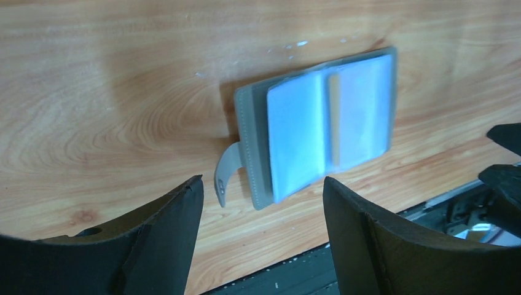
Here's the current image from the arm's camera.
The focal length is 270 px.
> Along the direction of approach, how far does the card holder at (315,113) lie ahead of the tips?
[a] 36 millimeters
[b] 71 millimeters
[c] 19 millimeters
b
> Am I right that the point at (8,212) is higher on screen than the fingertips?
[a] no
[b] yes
a
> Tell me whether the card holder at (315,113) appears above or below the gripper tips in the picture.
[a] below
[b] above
b
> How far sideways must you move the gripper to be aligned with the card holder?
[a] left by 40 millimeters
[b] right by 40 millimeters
b
